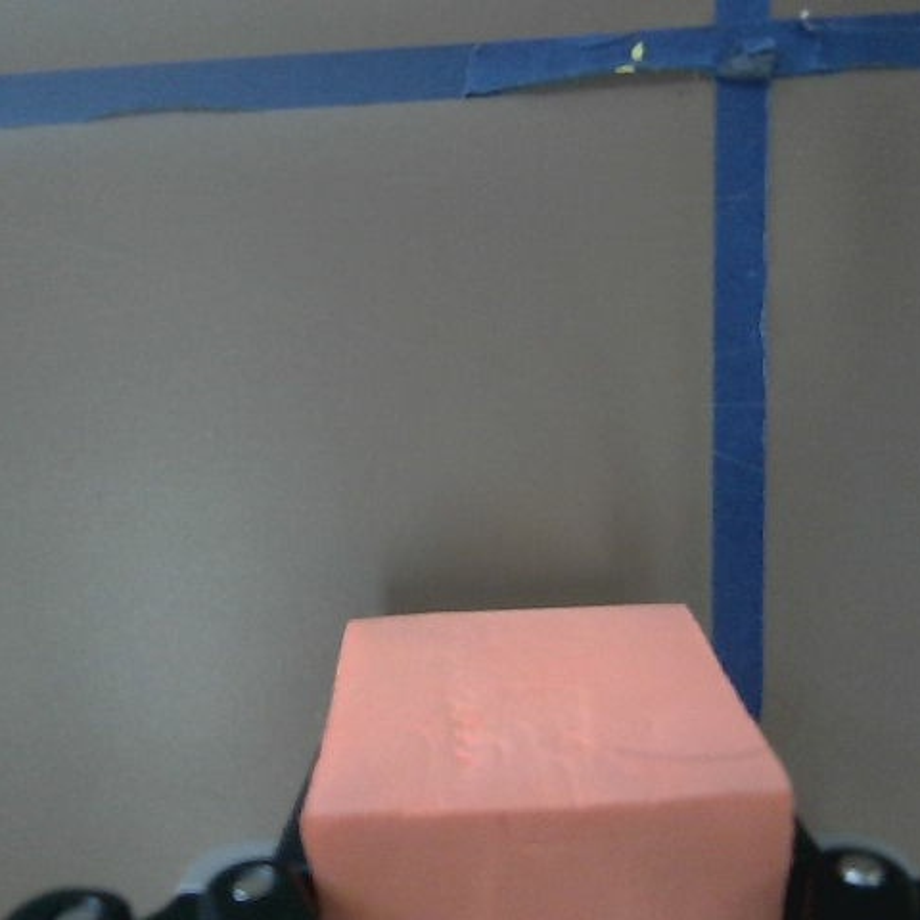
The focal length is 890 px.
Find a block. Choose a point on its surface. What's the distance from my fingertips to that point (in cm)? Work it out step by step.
Where the fingertips would meet: pixel (526, 783), depth ≈ 16.0 cm
Block: pixel (526, 765), depth ≈ 12.2 cm
Ahead = object depth - fingertip depth = 12.2 - 16.0 = -3.8 cm
Right of the fingertips ≈ -0.3 cm
Down from the fingertips ≈ -1.6 cm
Straight-line distance = √(ahead² + right² + down²) = √((-3.8)² + (-0.3)² + (-1.6)²) = 4.1 cm
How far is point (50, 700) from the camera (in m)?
0.185
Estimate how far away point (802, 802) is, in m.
0.178
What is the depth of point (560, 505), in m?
0.174
